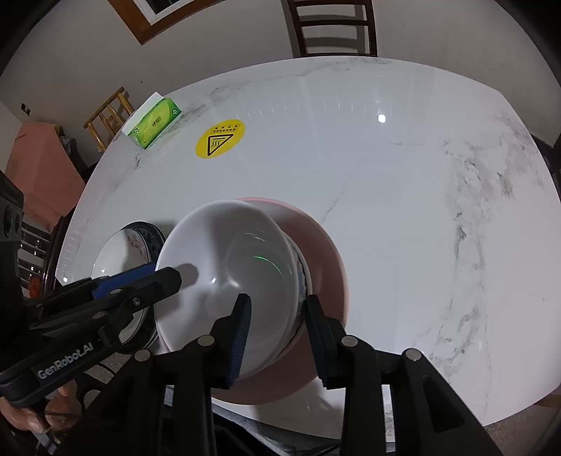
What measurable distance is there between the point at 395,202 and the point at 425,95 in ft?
0.90

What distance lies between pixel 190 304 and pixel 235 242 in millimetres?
61

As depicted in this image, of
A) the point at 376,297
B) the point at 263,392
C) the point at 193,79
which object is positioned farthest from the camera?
the point at 193,79

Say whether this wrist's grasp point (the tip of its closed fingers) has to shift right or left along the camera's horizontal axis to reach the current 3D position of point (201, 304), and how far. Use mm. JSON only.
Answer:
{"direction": "left", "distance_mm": 61}

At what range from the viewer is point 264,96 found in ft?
1.16

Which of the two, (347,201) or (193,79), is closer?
(347,201)

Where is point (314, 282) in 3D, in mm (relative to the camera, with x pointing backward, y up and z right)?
(-133, -25, 24)

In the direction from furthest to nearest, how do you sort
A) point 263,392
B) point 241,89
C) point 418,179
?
point 241,89 > point 418,179 > point 263,392

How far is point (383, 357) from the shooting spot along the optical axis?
67 millimetres

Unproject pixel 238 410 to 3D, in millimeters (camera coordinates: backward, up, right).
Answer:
(-178, -180, -41)

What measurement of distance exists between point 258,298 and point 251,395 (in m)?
0.07

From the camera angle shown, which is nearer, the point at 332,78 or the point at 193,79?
the point at 332,78

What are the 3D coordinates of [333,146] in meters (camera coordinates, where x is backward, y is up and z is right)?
(-0.262, 0.130, 0.076)

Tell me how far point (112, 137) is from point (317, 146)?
5.243ft

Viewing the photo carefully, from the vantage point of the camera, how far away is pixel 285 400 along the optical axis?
172mm

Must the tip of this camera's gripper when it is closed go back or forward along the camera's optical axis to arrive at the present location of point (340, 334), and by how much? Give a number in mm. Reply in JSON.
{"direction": "back", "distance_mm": 47}

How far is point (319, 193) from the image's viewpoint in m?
0.24

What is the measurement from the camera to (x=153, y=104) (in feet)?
1.24

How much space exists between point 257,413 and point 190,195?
30.0cm

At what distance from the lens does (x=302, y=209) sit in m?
0.24

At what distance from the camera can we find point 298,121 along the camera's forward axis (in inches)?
11.70

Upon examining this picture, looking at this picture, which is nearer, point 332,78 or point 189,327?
point 189,327

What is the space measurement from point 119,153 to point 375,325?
0.74 metres

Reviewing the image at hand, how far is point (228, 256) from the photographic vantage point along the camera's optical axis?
6.52 inches

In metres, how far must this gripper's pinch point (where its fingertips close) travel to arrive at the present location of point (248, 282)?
0.04

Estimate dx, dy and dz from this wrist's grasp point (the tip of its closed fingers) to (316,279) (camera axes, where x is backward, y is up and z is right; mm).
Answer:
(-3, 13, 24)

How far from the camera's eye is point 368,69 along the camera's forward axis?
320 millimetres
